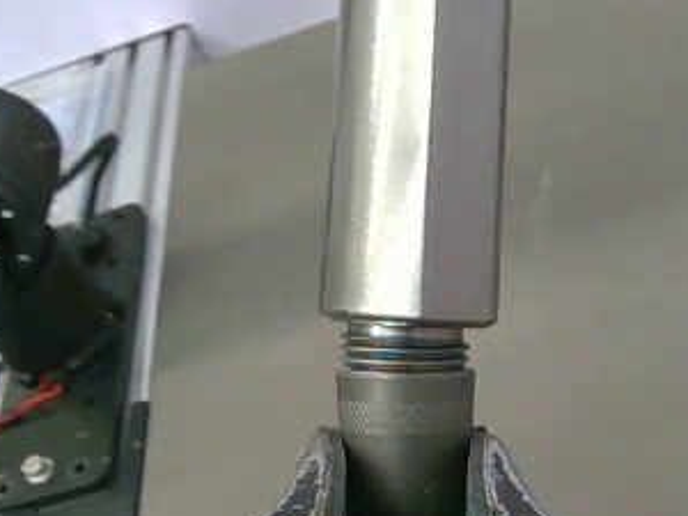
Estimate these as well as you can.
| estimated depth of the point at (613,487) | 33.4 centimetres |
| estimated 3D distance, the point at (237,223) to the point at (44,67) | 28.9 centimetres |
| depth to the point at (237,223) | 53.5 centimetres |
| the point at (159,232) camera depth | 55.2 centimetres |
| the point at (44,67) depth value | 73.4 centimetres |
